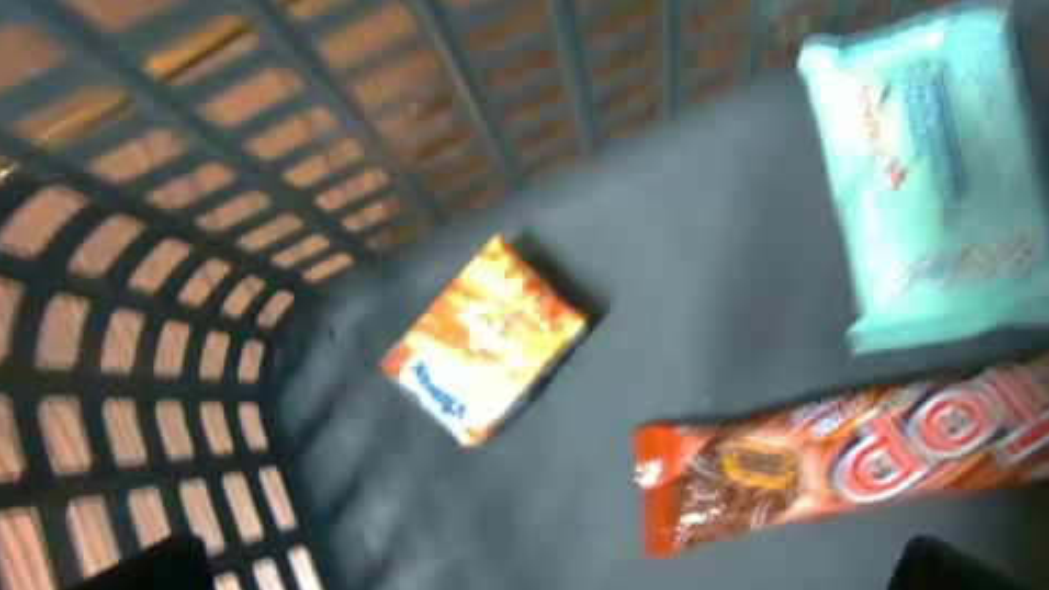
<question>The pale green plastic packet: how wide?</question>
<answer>7.8 centimetres</answer>
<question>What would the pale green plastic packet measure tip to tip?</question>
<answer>13.2 centimetres</answer>
